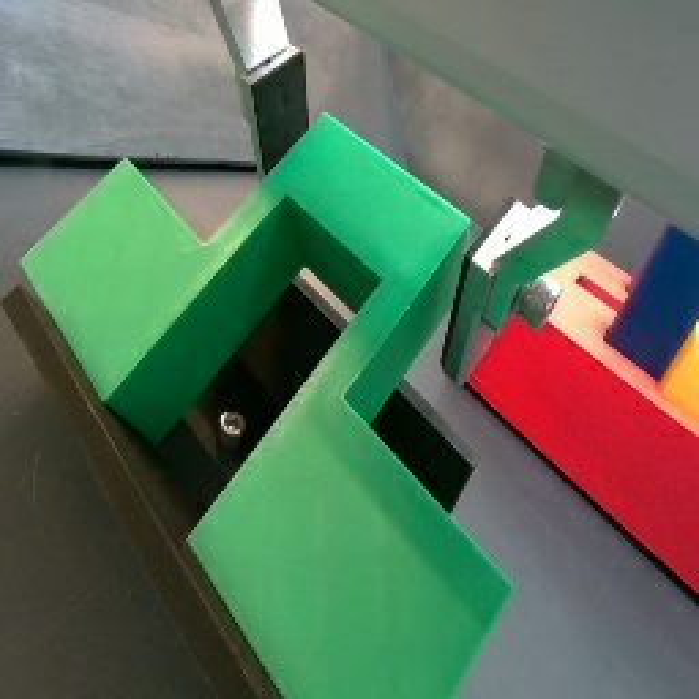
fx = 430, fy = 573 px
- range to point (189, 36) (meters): 0.335
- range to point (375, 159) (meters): 0.140
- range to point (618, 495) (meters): 0.218
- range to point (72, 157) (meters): 0.260
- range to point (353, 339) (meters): 0.114
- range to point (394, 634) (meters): 0.088
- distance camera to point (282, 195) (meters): 0.138
